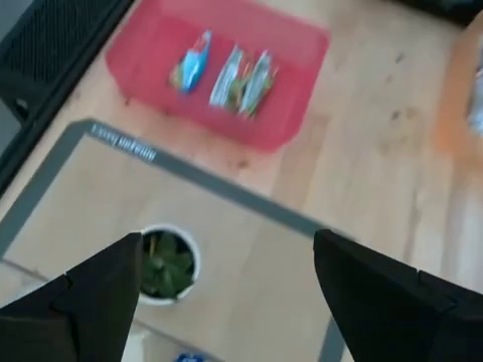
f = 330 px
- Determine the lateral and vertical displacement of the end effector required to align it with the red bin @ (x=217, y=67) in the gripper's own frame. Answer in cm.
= right by 2.1; up by 5.3
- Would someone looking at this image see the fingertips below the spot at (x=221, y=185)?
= yes
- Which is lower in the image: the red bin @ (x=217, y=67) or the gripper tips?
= the gripper tips
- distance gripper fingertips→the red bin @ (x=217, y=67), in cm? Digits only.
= 41.5
